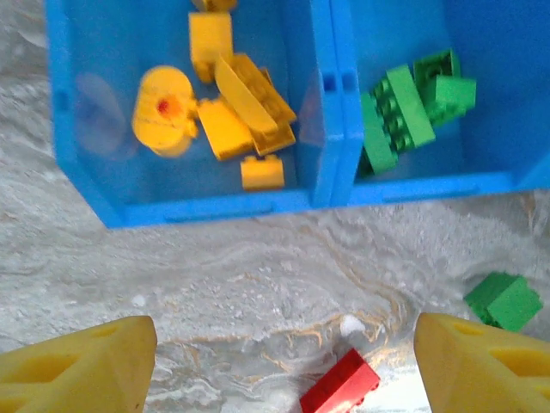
The real-world distance between the green lego at column 503, row 300 and the green brick at column 448, row 96 is approximately 16.8 cm.
A grasp on the green brick at column 448, row 96 requires a jaw opening of about 3.9 cm.
